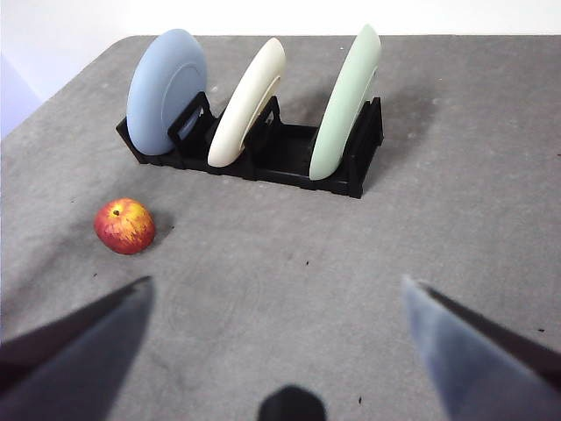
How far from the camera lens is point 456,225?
0.472 metres

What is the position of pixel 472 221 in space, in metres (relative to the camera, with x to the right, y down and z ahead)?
(0.219, 0.015, 0.471)

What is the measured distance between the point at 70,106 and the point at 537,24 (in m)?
0.913

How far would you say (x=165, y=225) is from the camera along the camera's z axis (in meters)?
0.580

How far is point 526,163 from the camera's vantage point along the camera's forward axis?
503 mm

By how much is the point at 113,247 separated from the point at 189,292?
0.124 metres

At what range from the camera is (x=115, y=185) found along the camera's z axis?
2.185ft

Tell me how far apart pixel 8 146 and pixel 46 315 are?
475 mm

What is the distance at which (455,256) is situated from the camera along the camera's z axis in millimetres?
448

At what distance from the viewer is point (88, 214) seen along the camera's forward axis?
0.634m

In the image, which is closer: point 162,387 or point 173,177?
point 162,387

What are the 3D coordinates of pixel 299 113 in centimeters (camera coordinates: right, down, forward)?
(2.0, -16.3, 67.5)

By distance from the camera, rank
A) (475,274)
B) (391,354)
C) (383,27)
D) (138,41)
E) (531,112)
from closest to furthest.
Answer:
(391,354), (475,274), (531,112), (383,27), (138,41)

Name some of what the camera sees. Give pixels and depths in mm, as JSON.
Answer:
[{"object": "black plate rack", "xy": [289, 149], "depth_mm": 612}, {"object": "blue plate", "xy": [167, 88], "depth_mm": 545}, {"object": "yellow plate", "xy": [247, 103], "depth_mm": 476}, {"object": "red apple", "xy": [125, 224], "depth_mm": 516}]

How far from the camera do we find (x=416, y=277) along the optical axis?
1.455 ft

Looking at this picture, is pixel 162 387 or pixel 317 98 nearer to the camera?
pixel 162 387

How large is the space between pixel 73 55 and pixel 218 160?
0.947 m

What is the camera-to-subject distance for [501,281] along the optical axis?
418mm
